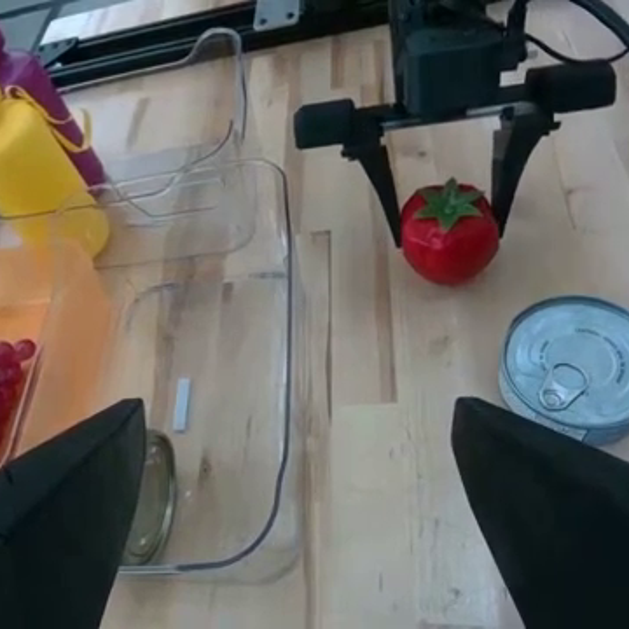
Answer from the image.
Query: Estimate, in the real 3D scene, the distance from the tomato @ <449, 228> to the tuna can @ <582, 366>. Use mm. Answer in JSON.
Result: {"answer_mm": 112}
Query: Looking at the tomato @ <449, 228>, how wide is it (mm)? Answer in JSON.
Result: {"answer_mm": 59}
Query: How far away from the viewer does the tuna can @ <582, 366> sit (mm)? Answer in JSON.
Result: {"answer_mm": 321}
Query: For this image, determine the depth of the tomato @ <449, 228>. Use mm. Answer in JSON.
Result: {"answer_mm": 357}
